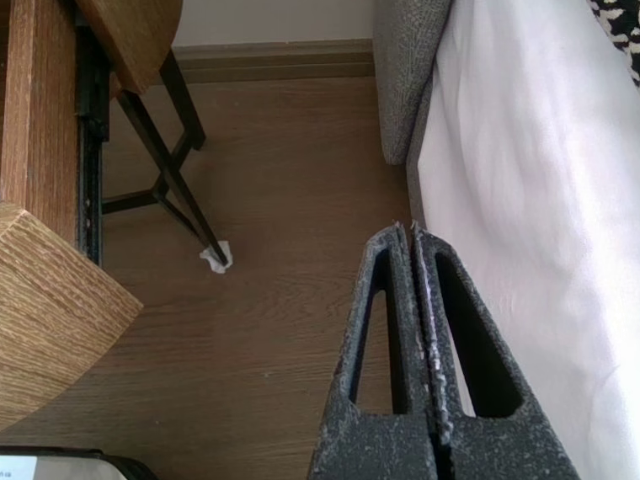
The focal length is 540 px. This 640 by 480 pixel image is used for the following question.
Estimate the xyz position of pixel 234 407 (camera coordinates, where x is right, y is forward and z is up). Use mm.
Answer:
(-126, 815, -251)

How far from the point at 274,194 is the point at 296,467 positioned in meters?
0.444

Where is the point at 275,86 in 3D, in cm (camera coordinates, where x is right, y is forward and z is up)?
(-8.0, 104.8, 29.0)

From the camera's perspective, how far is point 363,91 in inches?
40.64

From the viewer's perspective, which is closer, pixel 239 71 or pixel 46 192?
pixel 46 192

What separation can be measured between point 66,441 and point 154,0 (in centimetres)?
73.8

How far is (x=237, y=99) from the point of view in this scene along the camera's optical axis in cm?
103.9

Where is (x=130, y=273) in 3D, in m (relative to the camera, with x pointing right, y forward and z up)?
(-0.308, 0.910, -0.056)

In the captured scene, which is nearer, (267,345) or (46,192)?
(46,192)

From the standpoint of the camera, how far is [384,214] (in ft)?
3.031

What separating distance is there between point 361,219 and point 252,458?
41.5 centimetres

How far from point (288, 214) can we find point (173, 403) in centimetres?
35.3

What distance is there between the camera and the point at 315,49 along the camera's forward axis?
3.349 ft

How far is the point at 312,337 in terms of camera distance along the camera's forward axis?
84.1cm

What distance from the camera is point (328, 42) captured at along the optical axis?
1035 millimetres

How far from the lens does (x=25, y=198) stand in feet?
0.690

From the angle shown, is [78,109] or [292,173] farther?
[292,173]

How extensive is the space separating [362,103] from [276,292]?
0.398 meters

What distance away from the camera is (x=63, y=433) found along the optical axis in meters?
0.826

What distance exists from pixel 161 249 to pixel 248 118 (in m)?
0.292

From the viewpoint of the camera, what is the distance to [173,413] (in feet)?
2.688
